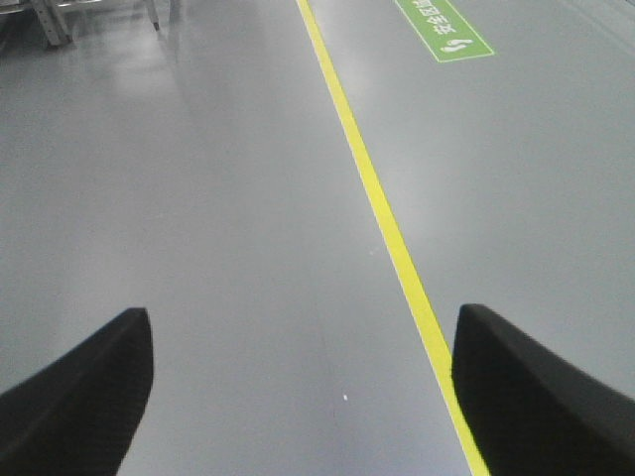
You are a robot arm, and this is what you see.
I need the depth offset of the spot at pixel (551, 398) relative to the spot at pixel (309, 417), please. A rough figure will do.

-1.0 m

